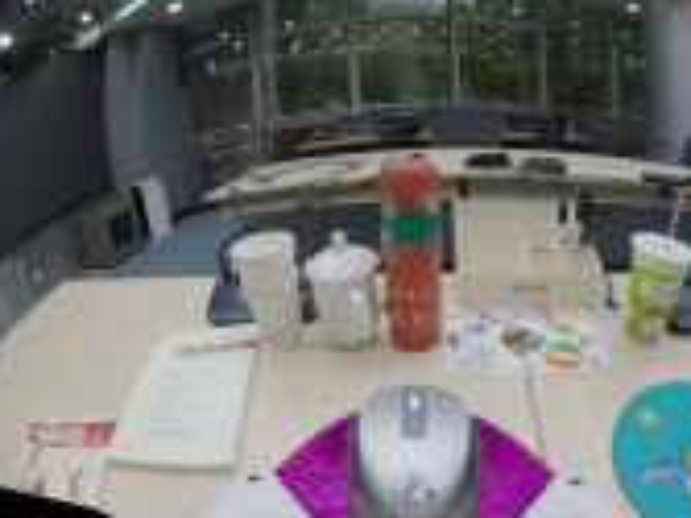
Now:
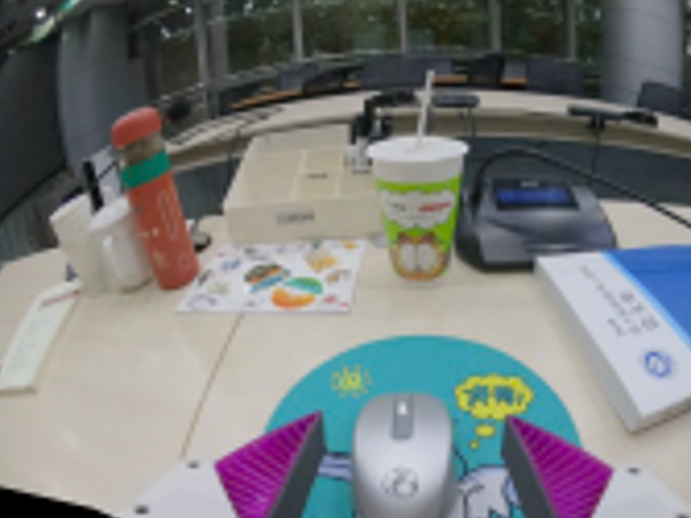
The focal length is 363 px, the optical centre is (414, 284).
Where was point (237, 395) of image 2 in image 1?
[575, 443]
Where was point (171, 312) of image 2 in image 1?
[440, 375]
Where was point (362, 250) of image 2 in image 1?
[587, 318]
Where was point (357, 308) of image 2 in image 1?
[619, 366]
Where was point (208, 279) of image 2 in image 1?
[461, 342]
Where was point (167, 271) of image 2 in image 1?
[422, 333]
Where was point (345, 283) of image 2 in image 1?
[597, 347]
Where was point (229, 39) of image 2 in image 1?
[279, 79]
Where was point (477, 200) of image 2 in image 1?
hidden
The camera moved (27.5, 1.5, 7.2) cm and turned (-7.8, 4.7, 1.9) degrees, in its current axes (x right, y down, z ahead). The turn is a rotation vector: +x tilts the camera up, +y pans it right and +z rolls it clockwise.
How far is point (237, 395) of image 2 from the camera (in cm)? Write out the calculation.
In image 1: (575, 443)
Lens distortion: too large to triangulate
Depth ≈ 25.7 cm
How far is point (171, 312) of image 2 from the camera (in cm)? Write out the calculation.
In image 1: (440, 375)
Lens distortion: too large to triangulate
Depth ≈ 34.6 cm
